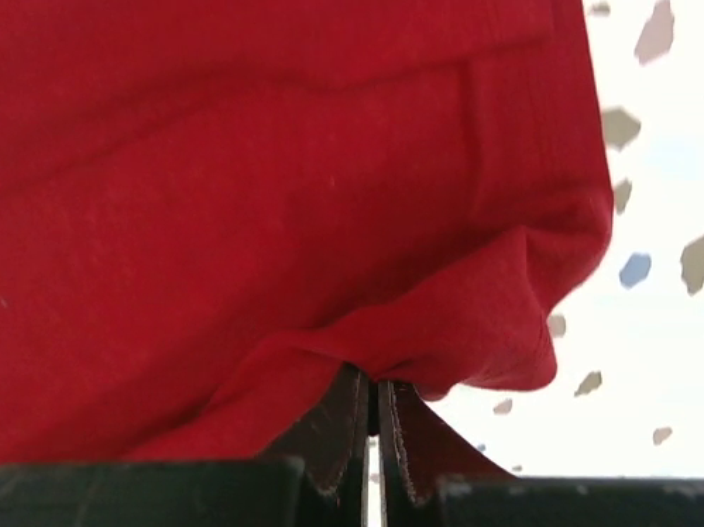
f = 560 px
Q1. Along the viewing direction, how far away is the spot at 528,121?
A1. approximately 0.198 m

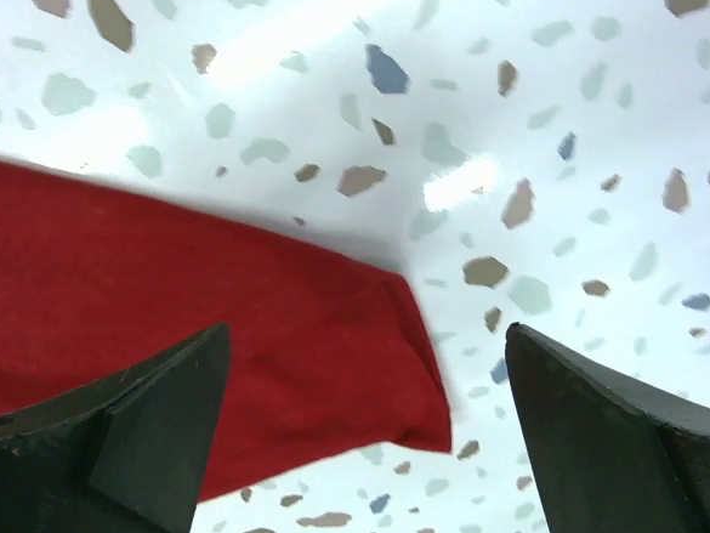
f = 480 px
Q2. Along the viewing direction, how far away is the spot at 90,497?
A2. approximately 0.076 m

